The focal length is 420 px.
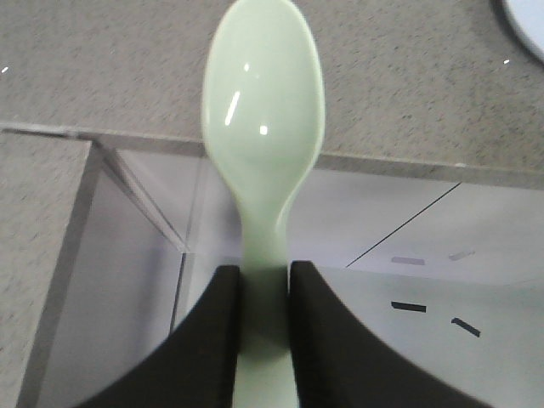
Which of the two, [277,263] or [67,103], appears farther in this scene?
[67,103]

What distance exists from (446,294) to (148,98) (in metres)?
1.012

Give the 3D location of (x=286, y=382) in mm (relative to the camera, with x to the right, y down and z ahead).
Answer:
(5, 41, 88)

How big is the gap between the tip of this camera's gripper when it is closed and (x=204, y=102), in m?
0.059

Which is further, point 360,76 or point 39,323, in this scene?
point 360,76

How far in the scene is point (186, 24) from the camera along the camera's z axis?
1.535ft

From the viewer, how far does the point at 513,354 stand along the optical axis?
3.562ft

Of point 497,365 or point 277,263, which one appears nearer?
point 277,263

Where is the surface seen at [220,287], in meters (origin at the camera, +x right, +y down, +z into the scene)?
(-0.010, 0.024, 0.100)

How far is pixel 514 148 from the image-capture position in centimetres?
41.4

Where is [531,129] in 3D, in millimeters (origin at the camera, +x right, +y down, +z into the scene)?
(266, -56, 421)

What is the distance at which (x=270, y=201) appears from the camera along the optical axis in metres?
0.115

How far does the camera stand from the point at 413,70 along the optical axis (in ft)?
1.456

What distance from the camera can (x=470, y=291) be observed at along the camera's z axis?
1147mm

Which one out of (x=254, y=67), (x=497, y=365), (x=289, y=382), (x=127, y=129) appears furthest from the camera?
(x=497, y=365)

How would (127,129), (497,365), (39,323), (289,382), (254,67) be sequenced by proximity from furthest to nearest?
(497,365), (127,129), (39,323), (254,67), (289,382)

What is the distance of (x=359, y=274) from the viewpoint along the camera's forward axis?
3.792ft

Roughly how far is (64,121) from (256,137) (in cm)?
37.6

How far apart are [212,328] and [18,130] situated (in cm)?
44.1

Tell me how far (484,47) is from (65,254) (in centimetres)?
47.3

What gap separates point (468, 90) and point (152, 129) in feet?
1.069

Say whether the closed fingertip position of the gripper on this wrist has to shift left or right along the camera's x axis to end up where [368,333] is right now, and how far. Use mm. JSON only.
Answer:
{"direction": "right", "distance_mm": 19}

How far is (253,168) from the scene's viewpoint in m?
0.119

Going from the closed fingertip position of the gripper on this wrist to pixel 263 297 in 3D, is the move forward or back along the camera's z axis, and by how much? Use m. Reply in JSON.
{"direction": "back", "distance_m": 0.026}

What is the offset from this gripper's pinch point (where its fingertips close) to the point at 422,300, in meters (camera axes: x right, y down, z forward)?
(0.429, 0.279, 1.019)

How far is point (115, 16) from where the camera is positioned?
473mm

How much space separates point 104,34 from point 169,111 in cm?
12.3
